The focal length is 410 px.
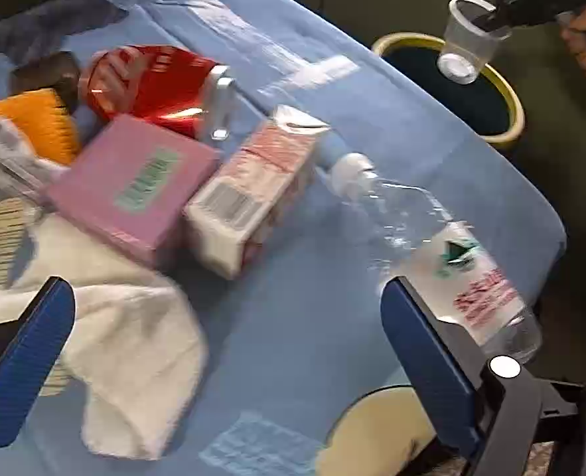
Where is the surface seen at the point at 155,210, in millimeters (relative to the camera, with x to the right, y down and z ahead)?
(-72, -14, 208)

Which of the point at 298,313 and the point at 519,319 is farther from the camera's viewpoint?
the point at 298,313

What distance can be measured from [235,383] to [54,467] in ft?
0.379

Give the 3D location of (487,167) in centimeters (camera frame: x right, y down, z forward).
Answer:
(18.2, -5.8, 34.5)

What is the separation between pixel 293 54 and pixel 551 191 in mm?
816

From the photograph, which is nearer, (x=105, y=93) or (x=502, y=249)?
(x=105, y=93)

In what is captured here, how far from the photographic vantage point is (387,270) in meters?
0.272

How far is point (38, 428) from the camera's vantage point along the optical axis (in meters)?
0.180

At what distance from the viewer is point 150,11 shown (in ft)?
1.295

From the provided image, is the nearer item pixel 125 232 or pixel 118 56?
pixel 125 232

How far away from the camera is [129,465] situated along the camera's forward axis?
0.183 m

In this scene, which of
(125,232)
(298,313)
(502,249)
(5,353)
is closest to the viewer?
(5,353)

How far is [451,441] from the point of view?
3.04 inches

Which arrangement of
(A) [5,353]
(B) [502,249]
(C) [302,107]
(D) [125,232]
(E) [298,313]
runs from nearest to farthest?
1. (A) [5,353]
2. (D) [125,232]
3. (E) [298,313]
4. (B) [502,249]
5. (C) [302,107]

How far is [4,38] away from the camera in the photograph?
1.068 feet

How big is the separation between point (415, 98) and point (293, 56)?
0.132m

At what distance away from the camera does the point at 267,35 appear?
0.402 meters

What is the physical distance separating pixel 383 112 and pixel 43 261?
307mm

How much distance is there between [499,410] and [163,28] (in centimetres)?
44.9

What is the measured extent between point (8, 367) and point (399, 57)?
0.603 meters

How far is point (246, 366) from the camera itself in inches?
8.88

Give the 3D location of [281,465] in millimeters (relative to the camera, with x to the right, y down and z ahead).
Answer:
(-1, 125, 199)

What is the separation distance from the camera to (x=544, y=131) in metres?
0.786
